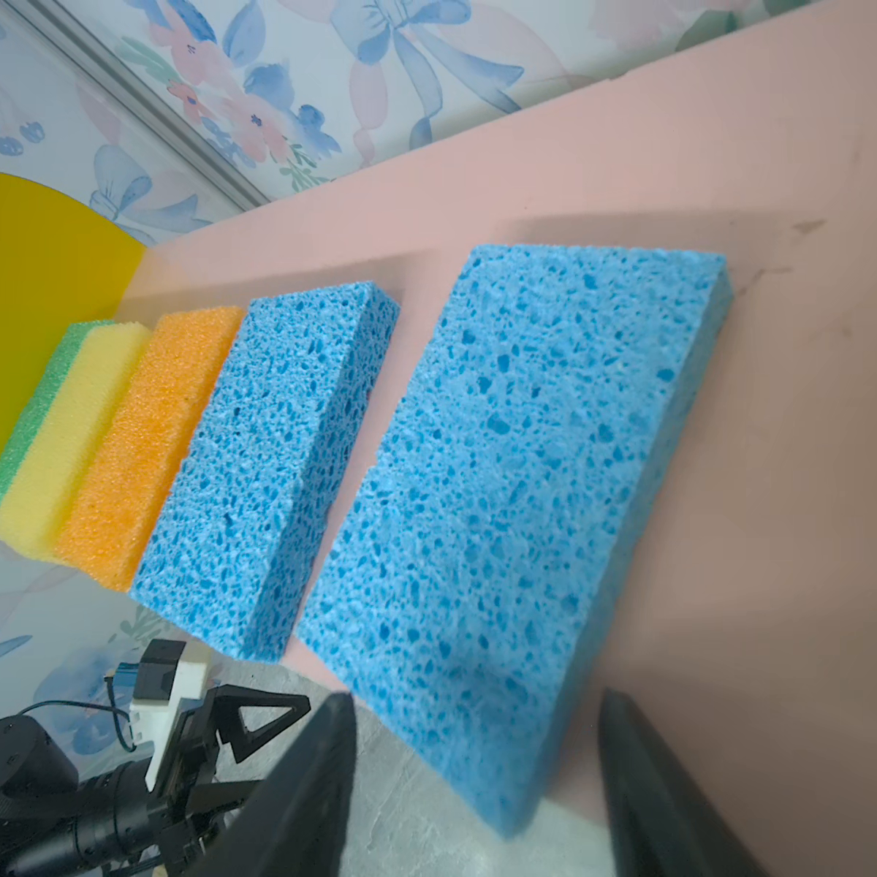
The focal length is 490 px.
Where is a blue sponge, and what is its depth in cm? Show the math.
Location: (461, 601)
Opposite edges: (407, 741), (601, 248)
Size in pixels = √((601 - 407)² + (741 - 248)²) = 530 px
Actual size ≈ 11.4 cm
Depth = focal length · actual size / size in pixels = 490 · 11.4 / 530 = 10.5 cm
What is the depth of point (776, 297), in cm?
11.2
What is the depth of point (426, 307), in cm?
17.6
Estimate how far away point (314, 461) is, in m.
0.16
